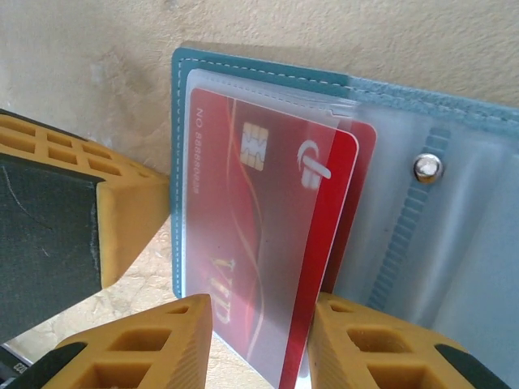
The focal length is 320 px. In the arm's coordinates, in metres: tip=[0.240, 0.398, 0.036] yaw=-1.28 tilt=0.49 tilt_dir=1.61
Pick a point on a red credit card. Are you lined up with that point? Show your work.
Red credit card: at (244, 220)
Going straight down, the gripper lands at: (261, 305)
Offset right in the image ~ -0.006 m
Offset up in the image ~ 0.026 m
Image right, in the arm's axes = (cos(yaw), sin(yaw)) = (cos(-1.28), sin(-1.28)) = (0.287, -0.958)
Image up, in the arm's axes = (-sin(yaw), cos(yaw)) = (0.958, 0.287)
Move = offset right * image right + offset up * image up = -0.006 * (0.287, -0.958) + 0.026 * (0.958, 0.287) = (0.023, 0.013) m
Goal = tip + move = (0.240, 0.398) + (0.023, 0.013) = (0.263, 0.411) m
Length of the move = sqrt(0.023**2 + 0.013**2) = 0.026 m
Lined up (within 0.02 m)? 0.026 >= 0.02, so no
